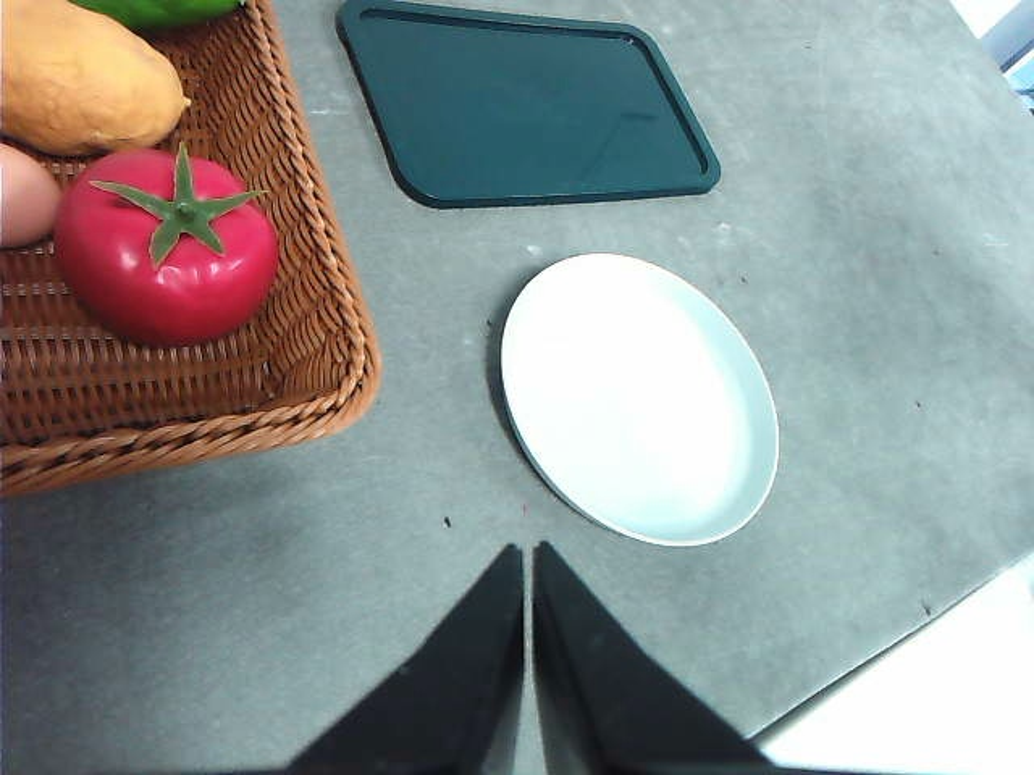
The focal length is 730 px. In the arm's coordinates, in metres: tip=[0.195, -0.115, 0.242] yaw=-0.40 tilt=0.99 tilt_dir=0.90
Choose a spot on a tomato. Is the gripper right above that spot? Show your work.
Tomato: pixel (163, 241)
Going straight down, the gripper lands at: (326, 742)
Error right in the picture ≈ -0.098 m
Error up in the picture ≈ 0.156 m
Picture right, in the arm's axes = (cos(yaw), sin(yaw)) = (cos(-0.40), sin(-0.40)) = (0.921, -0.389)
Picture up, in the arm's axes = (-sin(yaw), cos(yaw)) = (0.389, 0.921)
Move = error right · picture right + error up · picture up = -0.098 · (0.921, -0.389) + 0.156 · (0.389, 0.921) = (-0.030, 0.182) m
Target = tip + move = (0.195, -0.115) + (-0.030, 0.182) = (0.165, 0.067) m
Distance to move = √((-0.030)² + 0.182²) = 0.184 m
Lined up (within 0.02 m)? 0.184 ≥ 0.02, so no
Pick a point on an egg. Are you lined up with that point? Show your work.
Egg: pixel (29, 194)
Going straight down, the gripper lands at: (326, 742)
Error right in the picture ≈ -0.158 m
Error up in the picture ≈ 0.189 m
Picture right, in the arm's axes = (cos(yaw), sin(yaw)) = (cos(-0.40), sin(-0.40)) = (0.921, -0.389)
Picture up, in the arm's axes = (-sin(yaw), cos(yaw)) = (0.389, 0.921)
Move = error right · picture right + error up · picture up = -0.158 · (0.921, -0.389) + 0.189 · (0.389, 0.921) = (-0.072, 0.236) m
Target = tip + move = (0.195, -0.115) + (-0.072, 0.236) = (0.123, 0.121) m
Distance to move = √((-0.072)² + 0.236²) = 0.247 m
Lined up (within 0.02 m)? 0.247 ≥ 0.02, so no
